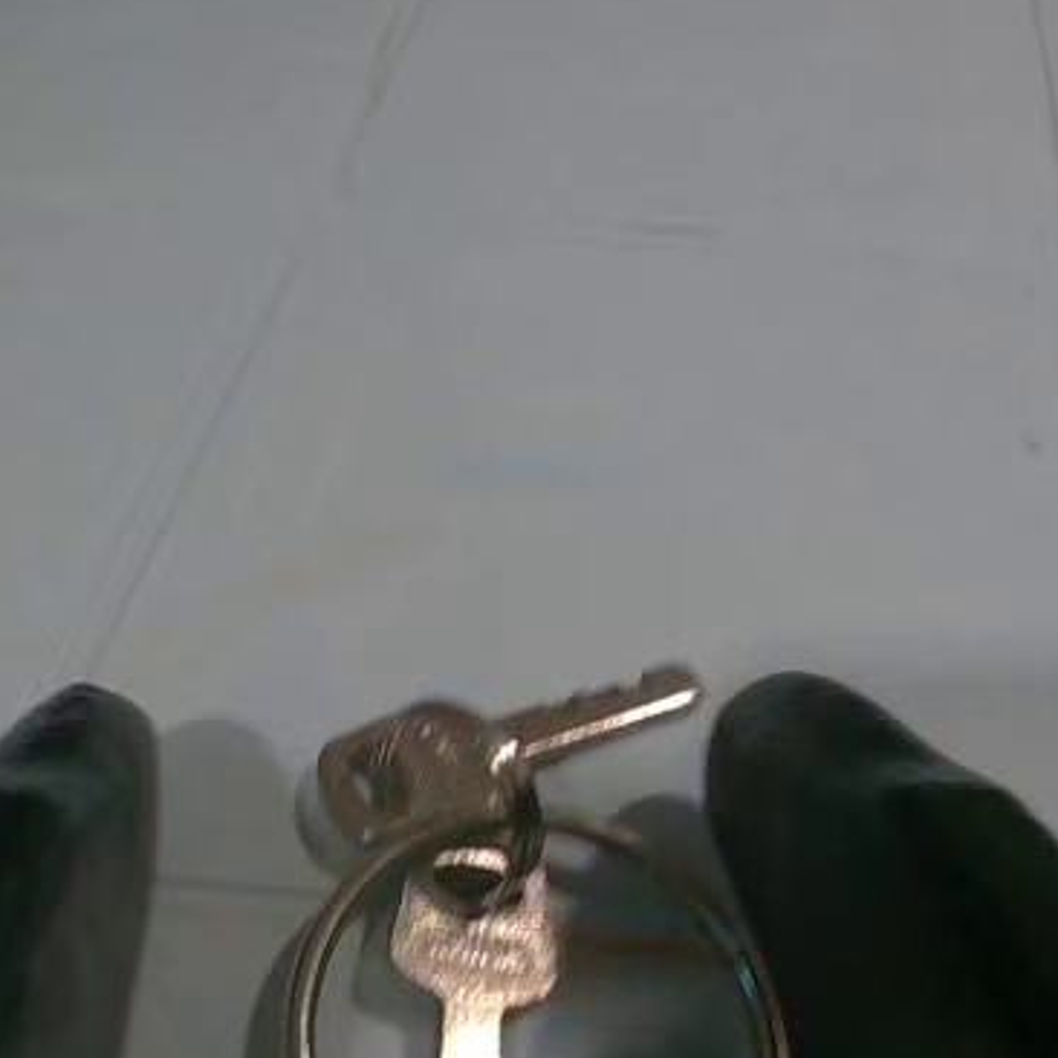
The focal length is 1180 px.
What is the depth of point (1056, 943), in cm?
6.3
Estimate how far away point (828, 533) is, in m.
0.137
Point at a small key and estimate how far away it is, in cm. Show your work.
Position in the image: (417, 761)
Edges: (319, 794), (702, 692)
Size in the image = √((702 - 319)² + (794 - 692)²) = 396 px
Physical size ≈ 4.2 cm
Depth = focal length × physical size / size in the image = 1180 × 4.2 / 396 = 12.5 cm
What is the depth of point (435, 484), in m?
0.141
